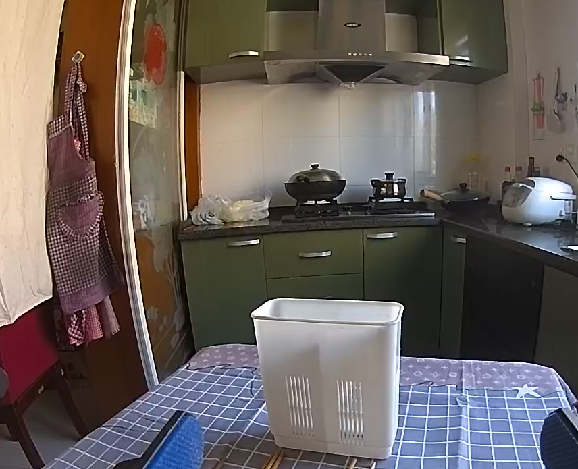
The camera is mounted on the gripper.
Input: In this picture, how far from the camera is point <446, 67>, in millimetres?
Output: 1964 millimetres
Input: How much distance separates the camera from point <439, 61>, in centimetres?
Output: 190.0 centimetres
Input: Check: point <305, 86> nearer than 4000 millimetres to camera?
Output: yes
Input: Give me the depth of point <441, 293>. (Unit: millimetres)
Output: 1993 millimetres
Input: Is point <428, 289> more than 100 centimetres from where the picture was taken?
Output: yes
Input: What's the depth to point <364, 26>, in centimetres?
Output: 207.0 centimetres
